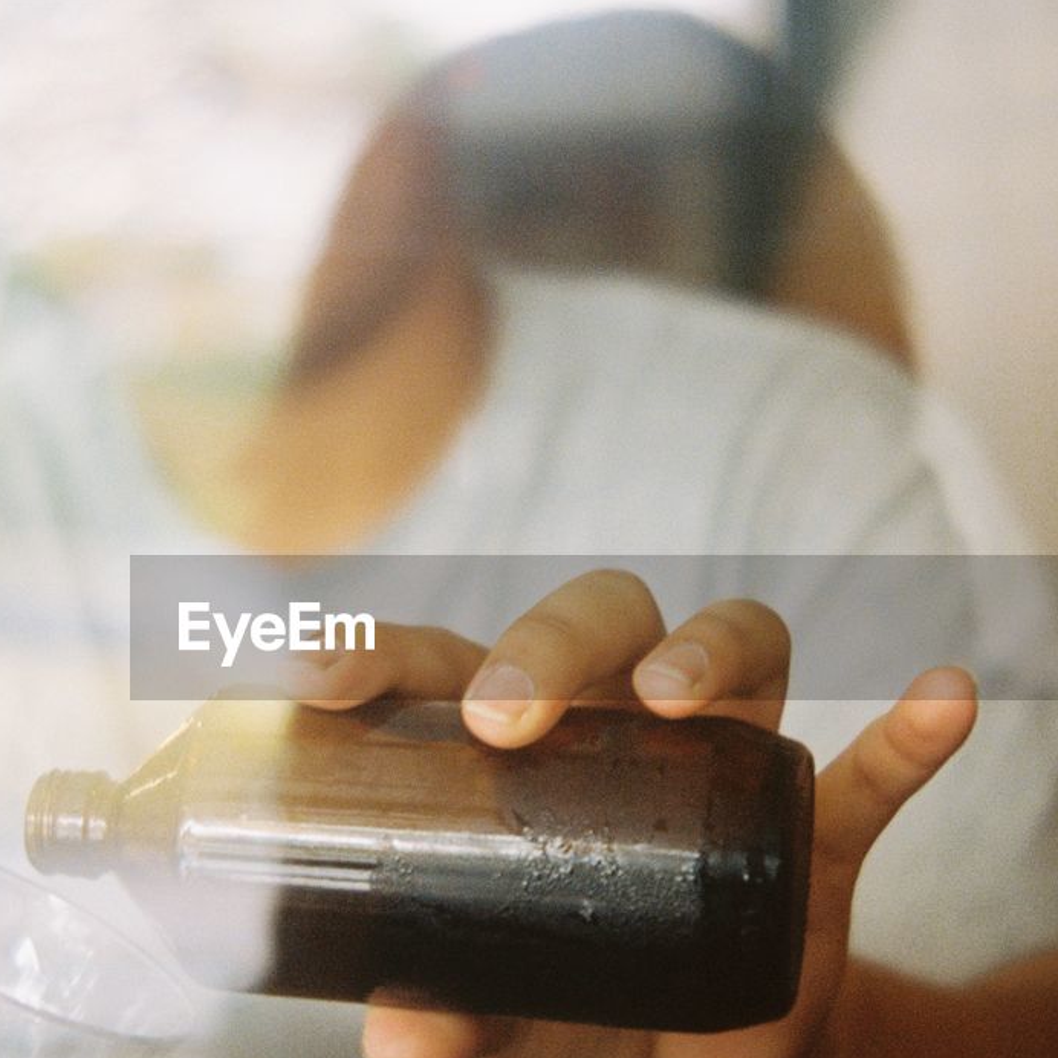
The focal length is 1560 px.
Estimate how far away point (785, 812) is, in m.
0.313
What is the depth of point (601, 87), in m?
0.468
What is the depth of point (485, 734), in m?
0.331
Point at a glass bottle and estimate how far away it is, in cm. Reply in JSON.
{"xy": [465, 858], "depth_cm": 32.2}
